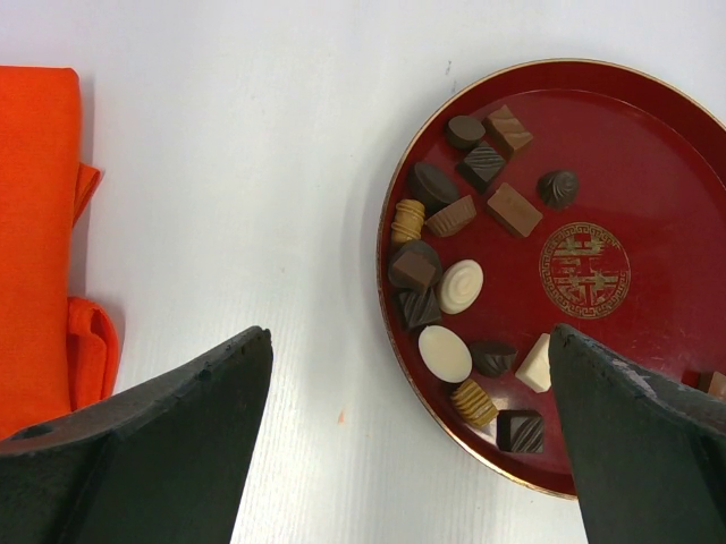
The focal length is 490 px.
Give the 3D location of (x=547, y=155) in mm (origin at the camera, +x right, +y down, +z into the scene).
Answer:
(136, -86, 348)

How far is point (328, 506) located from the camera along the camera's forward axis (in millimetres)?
306

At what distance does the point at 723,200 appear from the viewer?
350 millimetres

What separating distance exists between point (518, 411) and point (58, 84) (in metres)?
0.357

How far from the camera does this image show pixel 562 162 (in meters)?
0.348

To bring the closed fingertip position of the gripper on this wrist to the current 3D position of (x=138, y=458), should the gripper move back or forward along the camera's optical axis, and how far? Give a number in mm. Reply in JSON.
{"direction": "back", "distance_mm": 68}

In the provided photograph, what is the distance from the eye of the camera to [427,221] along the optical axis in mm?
324

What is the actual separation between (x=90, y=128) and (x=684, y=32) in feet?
1.498

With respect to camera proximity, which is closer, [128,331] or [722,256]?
[128,331]

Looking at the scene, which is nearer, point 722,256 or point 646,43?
point 722,256

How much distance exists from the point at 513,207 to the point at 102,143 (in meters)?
0.274

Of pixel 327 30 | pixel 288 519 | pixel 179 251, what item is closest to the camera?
pixel 288 519

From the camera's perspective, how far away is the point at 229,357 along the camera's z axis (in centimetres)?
11.8

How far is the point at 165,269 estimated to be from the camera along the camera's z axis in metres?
0.326

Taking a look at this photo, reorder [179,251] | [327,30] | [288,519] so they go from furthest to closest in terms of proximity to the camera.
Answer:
[327,30]
[179,251]
[288,519]

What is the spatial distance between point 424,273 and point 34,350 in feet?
0.742

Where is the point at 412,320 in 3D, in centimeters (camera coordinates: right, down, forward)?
(3.2, 3.0, 30.9)

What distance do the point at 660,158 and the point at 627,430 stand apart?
34.1cm

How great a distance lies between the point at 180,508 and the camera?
9.4 cm

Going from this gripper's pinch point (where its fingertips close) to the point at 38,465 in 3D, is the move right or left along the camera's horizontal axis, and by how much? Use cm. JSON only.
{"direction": "left", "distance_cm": 5.2}

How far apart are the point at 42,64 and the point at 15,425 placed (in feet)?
0.751

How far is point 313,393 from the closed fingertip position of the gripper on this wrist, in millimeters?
184

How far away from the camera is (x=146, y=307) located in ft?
1.053

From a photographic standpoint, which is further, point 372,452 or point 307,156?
point 307,156

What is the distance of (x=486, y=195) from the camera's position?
34.0 cm

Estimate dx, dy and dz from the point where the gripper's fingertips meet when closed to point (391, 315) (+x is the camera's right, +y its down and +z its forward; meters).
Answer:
(0.005, 0.009, 0.163)

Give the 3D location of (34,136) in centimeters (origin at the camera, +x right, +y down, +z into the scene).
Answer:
(-19.7, -8.2, 31.7)
